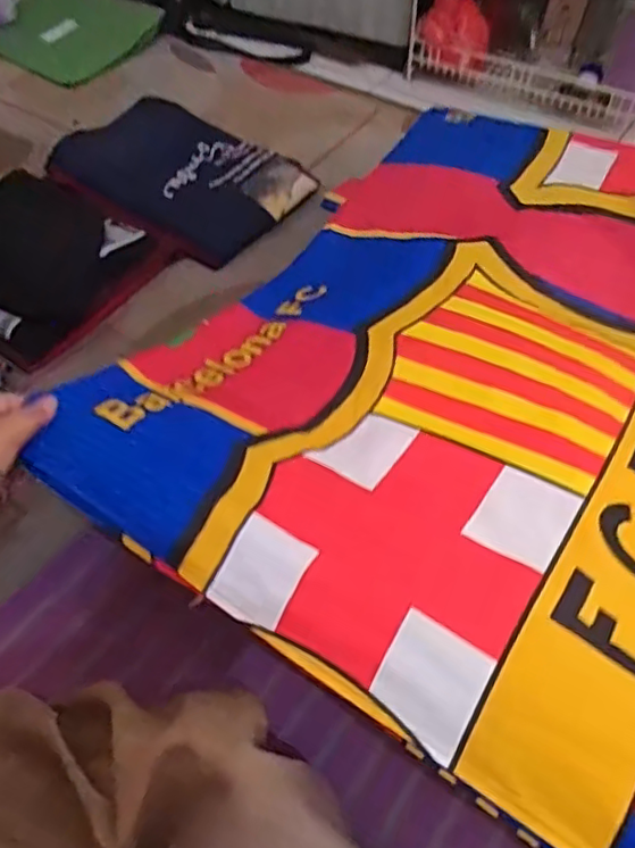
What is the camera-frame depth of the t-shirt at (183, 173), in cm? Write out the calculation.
Opposite edges: (74, 131), (257, 240)
Actual size across the line of sight ≈ 29.4 cm
Size in pixels = √((257 − 74)² + (240 − 131)²) = 213 px
Focal length ≈ 680 px
Distance = focal length × actual size ÷ size in pixels = 680 × 29.4 ÷ 213 = 93.9 cm
